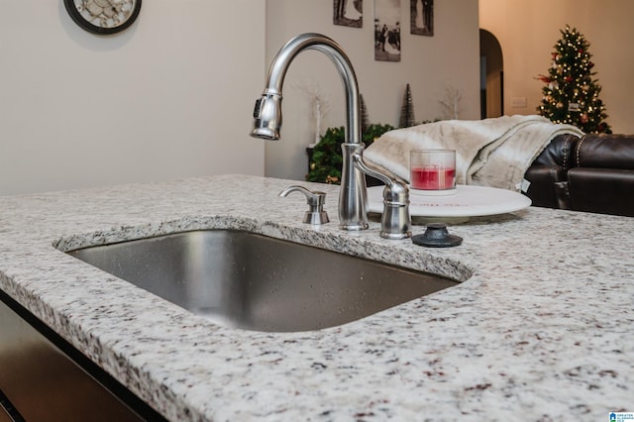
- the chrome faucet tip-to-tip length: 0.46 meters
- the white round tray end-to-end length: 0.36 meters
- width across the chrome faucet: 0.23 meters
